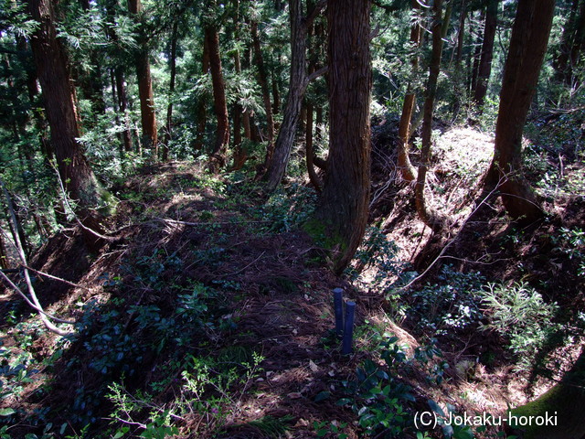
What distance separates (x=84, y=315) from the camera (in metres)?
4.00

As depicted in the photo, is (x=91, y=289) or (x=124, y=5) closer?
(x=91, y=289)

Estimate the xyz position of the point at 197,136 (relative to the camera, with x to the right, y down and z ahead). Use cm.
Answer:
(-337, -295, 1185)

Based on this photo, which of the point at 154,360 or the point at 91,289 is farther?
the point at 91,289

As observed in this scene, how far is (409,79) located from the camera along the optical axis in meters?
6.47

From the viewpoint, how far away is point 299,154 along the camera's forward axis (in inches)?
449

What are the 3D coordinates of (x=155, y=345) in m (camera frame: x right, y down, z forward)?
(-1.40, 1.29, 3.41)

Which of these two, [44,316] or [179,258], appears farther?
[179,258]

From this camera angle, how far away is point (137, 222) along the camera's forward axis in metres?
5.76

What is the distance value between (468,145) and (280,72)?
623 centimetres

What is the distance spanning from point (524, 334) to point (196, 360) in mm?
4475

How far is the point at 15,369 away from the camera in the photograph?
3.14 metres

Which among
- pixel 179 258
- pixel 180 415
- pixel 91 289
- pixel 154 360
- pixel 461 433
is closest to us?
pixel 461 433

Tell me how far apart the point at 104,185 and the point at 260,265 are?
4.82 meters

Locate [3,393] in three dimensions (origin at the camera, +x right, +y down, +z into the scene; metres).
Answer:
(-2.76, 1.66, 3.17)

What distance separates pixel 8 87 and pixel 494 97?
18.7 m

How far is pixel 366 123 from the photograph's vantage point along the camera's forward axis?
15.8ft

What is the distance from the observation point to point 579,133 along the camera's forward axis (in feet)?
23.0

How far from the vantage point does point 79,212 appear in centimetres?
618

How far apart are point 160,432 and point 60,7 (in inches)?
380

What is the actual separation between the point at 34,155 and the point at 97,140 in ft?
32.8

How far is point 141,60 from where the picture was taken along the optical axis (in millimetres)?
10039

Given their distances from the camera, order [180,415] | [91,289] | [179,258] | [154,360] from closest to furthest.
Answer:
[180,415]
[154,360]
[179,258]
[91,289]
